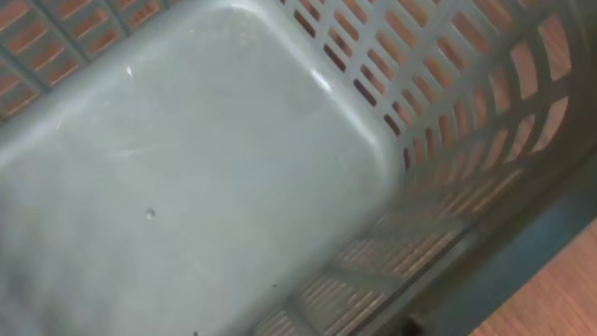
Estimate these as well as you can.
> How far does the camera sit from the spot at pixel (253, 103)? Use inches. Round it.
about 17 in
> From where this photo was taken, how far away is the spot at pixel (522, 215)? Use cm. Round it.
about 17 cm
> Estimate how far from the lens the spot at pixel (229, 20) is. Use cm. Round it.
about 45 cm
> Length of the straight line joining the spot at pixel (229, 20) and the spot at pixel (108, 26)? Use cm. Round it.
about 10 cm
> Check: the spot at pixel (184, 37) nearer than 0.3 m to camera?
no
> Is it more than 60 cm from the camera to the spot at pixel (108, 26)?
no
